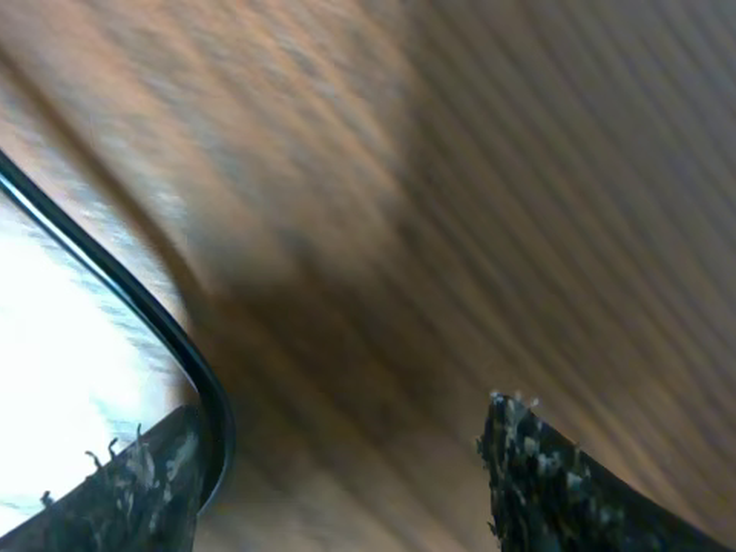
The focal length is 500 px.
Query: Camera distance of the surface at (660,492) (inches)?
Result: In this image, the depth of the surface at (660,492) is roughly 5.1 in.
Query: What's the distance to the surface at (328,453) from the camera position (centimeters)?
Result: The surface at (328,453) has a depth from the camera of 10.4 cm.
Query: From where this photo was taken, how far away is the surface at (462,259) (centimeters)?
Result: Measured from the camera, the surface at (462,259) is 10.5 cm away.
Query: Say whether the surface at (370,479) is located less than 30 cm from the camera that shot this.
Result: yes
